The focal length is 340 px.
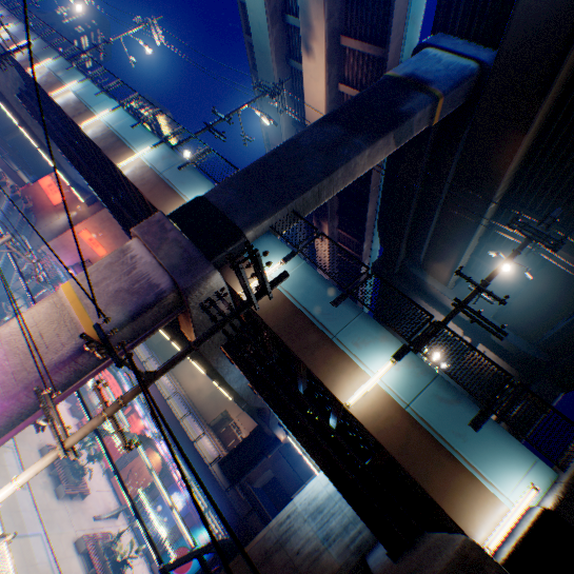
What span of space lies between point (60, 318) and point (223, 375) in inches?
297

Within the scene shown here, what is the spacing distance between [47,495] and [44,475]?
154 cm

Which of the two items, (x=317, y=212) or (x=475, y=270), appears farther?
(x=317, y=212)

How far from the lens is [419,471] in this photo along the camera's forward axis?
816cm

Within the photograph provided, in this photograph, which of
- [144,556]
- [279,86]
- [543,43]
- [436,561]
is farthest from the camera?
[144,556]

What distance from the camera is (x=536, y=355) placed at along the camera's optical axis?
22841mm

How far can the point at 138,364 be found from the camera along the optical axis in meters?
33.6

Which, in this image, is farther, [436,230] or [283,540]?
[436,230]

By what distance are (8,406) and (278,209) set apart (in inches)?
418

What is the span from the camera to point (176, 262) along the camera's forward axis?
11.6 meters

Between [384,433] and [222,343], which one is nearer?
[384,433]

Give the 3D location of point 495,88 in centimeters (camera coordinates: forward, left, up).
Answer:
(1559, -943, 893)

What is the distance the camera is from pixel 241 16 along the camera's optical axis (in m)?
26.6

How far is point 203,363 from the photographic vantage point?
1723 cm

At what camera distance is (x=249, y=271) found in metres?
12.1

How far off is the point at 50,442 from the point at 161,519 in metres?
10.4

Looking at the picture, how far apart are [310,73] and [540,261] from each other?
61.5ft

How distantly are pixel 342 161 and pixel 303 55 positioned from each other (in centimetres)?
1269

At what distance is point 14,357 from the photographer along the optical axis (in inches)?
416

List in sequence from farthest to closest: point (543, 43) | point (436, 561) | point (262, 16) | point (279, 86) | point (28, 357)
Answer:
point (262, 16) → point (279, 86) → point (543, 43) → point (28, 357) → point (436, 561)

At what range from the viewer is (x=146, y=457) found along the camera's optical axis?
18.8 m

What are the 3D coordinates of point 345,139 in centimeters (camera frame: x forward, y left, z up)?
(1428, -246, 613)

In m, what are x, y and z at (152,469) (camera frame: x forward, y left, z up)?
(18.47, 7.54, -10.20)
